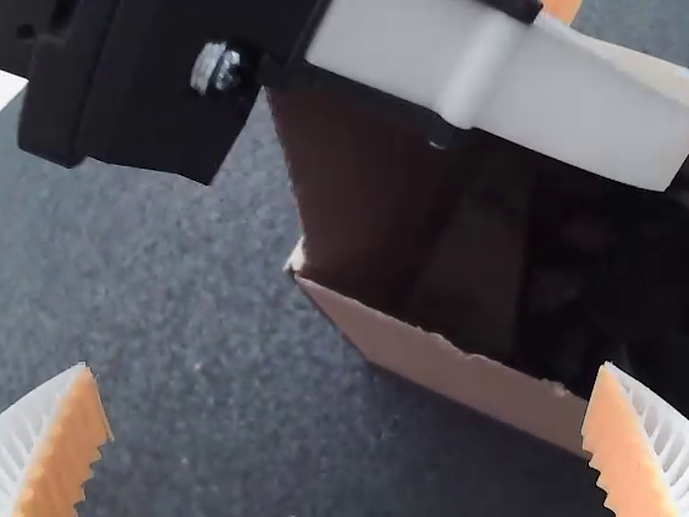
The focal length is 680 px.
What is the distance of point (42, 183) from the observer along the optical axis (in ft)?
1.367

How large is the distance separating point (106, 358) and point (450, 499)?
0.192m

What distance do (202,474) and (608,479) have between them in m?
0.218

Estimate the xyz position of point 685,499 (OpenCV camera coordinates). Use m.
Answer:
(0.055, 0.038, 0.087)

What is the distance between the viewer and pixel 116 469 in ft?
0.990

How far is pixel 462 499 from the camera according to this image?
250 mm

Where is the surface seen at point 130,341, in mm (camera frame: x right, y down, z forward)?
(-111, 43, 334)

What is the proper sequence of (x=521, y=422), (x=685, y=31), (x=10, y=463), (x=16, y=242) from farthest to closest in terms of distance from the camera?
(x=16, y=242) → (x=685, y=31) → (x=521, y=422) → (x=10, y=463)

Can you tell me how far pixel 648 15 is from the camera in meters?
0.328

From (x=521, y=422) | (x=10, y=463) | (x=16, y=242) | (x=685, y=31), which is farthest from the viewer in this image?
(x=16, y=242)

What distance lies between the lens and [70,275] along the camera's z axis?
369mm

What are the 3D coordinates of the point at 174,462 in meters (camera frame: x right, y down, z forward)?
(-0.080, 0.095, 0.295)

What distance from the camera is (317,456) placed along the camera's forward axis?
0.277 m

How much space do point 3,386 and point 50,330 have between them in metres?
0.049

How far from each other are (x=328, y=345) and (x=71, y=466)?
0.641 feet

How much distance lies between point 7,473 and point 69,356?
0.269 metres

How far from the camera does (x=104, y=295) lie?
353 millimetres

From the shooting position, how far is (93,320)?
1.141 ft

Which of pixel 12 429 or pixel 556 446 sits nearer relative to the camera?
pixel 12 429

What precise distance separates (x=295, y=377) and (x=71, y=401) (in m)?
0.188

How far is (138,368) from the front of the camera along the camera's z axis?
0.324m

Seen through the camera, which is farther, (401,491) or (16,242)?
(16,242)
